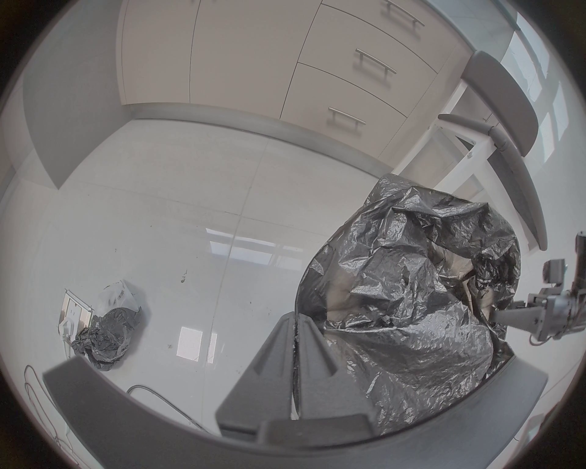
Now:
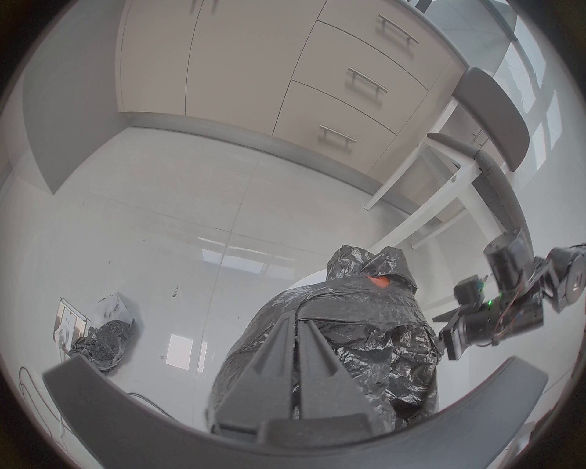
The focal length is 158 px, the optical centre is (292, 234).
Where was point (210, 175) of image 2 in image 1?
[218, 161]
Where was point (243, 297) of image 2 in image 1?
[255, 281]
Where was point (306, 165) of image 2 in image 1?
[315, 150]
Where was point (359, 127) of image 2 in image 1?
[368, 109]
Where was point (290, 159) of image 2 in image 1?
[298, 144]
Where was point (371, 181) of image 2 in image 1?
[382, 166]
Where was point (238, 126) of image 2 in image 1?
[244, 112]
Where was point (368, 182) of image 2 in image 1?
[379, 167]
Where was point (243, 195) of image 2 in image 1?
[252, 179]
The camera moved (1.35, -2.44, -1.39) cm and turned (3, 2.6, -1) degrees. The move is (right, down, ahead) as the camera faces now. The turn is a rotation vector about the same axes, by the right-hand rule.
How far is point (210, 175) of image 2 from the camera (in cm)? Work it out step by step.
In image 1: (218, 161)
Lens distortion: too large to triangulate
Depth by eye ≈ 48.3 cm
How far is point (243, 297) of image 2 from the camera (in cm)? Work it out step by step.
In image 1: (255, 281)
Lens distortion: small
With the camera's turn undone = (255, 281) rotated by (-3, -2.6, 1) degrees = (246, 290)
Shift in y = 290 - 297 = -7 px, too small to triangulate
Depth by eye ≈ 32.5 cm
